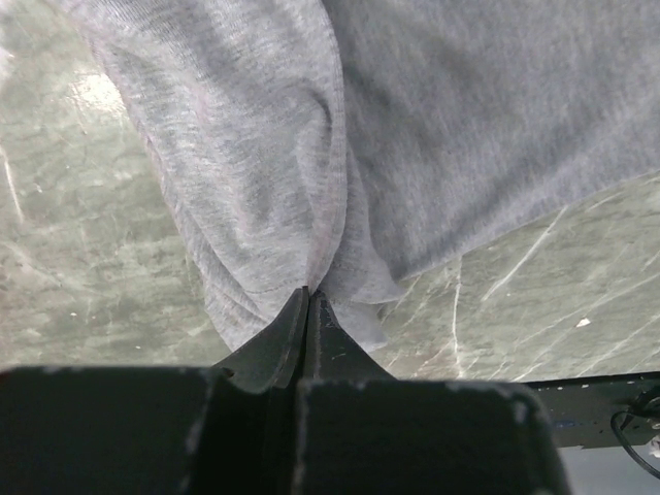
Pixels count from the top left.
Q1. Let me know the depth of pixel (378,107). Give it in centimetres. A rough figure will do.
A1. 16 cm.

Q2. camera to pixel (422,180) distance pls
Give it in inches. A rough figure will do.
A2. 7 in.

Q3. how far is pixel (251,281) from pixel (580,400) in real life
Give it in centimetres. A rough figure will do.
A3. 31 cm.

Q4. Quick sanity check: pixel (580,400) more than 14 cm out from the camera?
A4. Yes.

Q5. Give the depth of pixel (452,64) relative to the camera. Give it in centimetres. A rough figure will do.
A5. 15 cm.

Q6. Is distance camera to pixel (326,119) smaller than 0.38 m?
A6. Yes.

